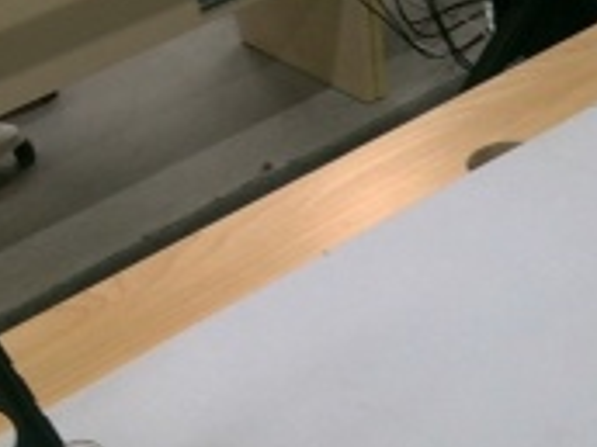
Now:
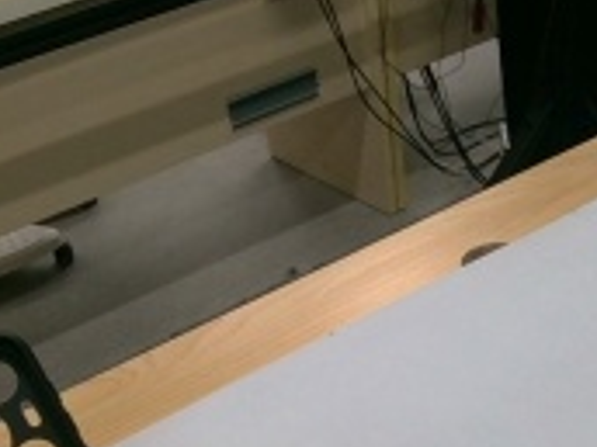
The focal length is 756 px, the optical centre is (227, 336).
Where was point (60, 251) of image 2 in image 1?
[20, 150]
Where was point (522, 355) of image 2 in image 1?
[544, 275]
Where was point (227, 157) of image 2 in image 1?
[195, 43]
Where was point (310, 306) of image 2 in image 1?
[298, 218]
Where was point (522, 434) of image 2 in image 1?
[548, 371]
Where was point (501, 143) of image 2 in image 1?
[485, 24]
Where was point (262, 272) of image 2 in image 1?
[235, 167]
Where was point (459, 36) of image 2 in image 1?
out of view
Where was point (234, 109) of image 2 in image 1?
out of view
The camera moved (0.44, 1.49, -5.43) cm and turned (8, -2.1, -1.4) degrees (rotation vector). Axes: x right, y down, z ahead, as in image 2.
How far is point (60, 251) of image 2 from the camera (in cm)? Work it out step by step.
In image 1: (20, 150)
Lens distortion: small
Without the rotation = (20, 150) rotated by (-8, 2.1, 1.4) degrees = (57, 256)
Shift in y = 256 − 251 = 5 px, too small to triangulate
Depth by eye ≈ 195.1 cm
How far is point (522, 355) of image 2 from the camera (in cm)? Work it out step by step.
In image 1: (544, 275)
Lens distortion: small
Without the rotation = (544, 275) rotated by (-8, 2.1, 1.4) degrees = (577, 389)
Shift in x = 577 − 522 = 55 px
Pixels from centre = 577 − 227 = 350 px
Depth = (focal length × move right − pixels from centre × move ahead) / shift = (756 × 0.44 − 350 × (-5.43)) / 55 = (332.64 − (-1900.5)) / 55 = 2233.14 / 55 = 40.6 cm
